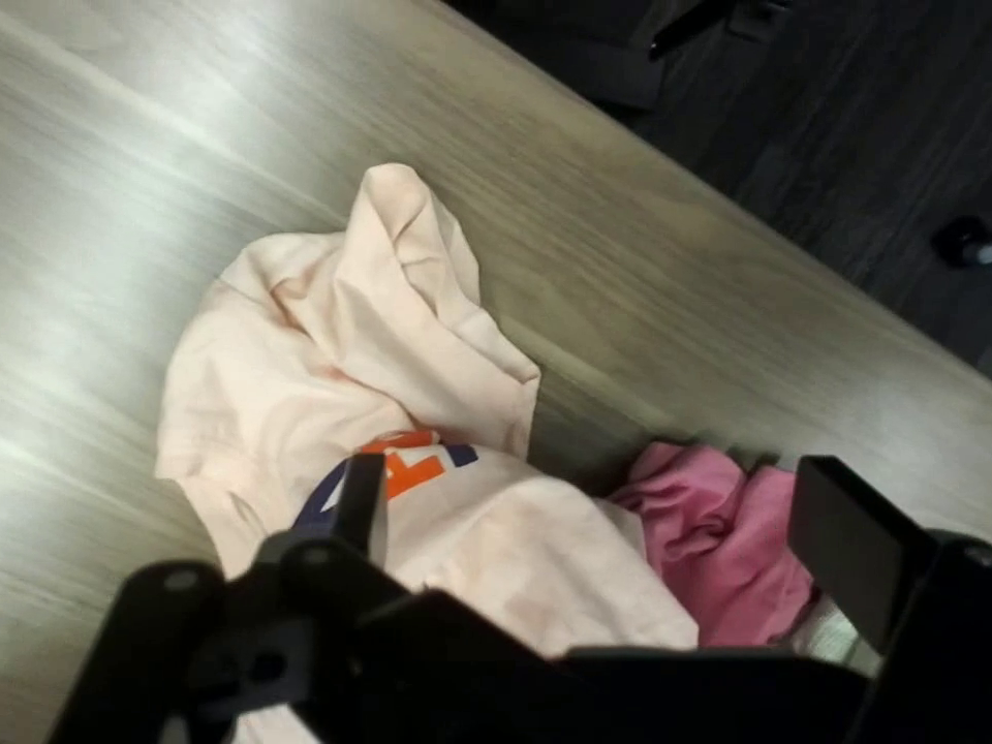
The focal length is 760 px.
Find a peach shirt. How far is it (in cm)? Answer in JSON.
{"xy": [403, 381], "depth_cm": 35.5}
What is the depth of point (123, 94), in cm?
34.1
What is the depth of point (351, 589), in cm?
10.6
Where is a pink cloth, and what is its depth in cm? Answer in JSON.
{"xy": [719, 548], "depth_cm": 39.8}
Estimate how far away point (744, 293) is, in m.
0.39
